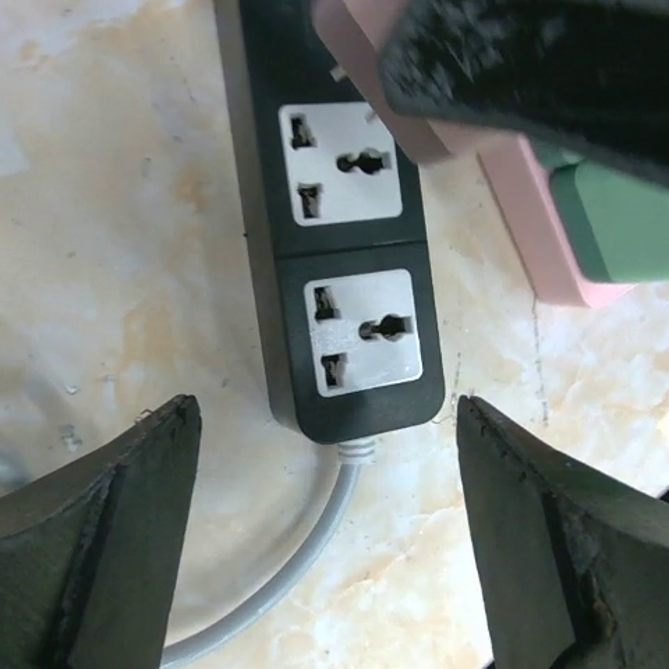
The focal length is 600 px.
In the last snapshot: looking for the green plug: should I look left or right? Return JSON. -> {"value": "right"}
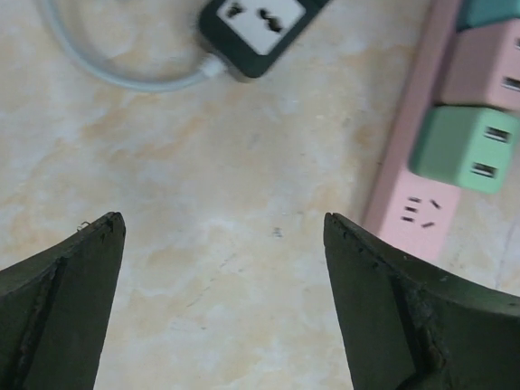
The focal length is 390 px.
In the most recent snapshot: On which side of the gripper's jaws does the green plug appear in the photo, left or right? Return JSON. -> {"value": "right"}
